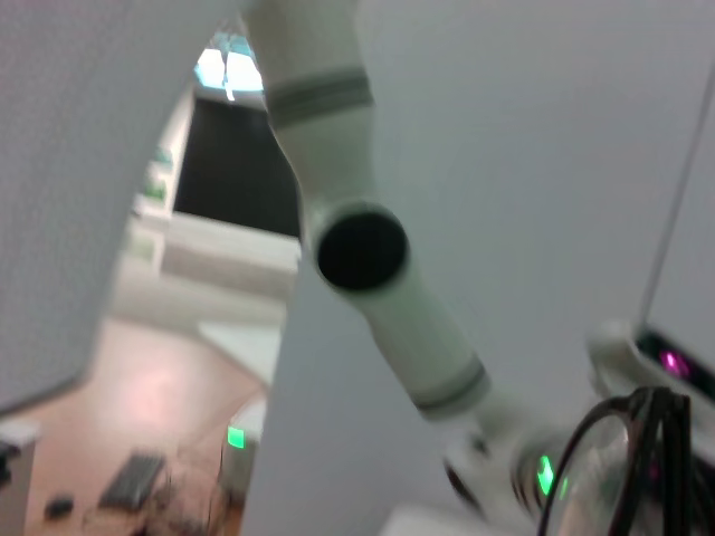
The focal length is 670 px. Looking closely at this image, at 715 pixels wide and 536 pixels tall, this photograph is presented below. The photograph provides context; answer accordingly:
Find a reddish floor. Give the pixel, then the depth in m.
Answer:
(123, 392), 1.859 m

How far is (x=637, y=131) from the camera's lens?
2.023 feet

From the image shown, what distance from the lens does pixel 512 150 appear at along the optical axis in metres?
0.635

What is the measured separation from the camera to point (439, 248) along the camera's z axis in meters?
0.654

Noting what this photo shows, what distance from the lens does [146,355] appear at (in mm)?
2077

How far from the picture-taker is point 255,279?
7.519 ft

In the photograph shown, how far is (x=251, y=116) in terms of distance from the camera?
2426 millimetres

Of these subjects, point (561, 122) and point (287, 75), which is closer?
point (287, 75)

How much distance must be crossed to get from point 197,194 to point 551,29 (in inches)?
79.51

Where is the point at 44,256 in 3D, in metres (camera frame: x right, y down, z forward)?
(-0.107, -0.005, 0.228)

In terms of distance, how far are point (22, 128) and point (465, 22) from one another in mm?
510

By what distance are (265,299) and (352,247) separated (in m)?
1.865

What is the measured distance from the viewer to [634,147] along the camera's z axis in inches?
24.34

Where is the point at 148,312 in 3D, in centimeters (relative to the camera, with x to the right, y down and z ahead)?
(-73.6, 14.2, 230.3)

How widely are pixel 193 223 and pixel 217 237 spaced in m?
0.109

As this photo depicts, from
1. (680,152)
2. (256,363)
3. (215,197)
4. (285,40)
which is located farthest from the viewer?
(215,197)

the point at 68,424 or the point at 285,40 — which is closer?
the point at 285,40

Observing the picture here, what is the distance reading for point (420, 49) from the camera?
2.109ft
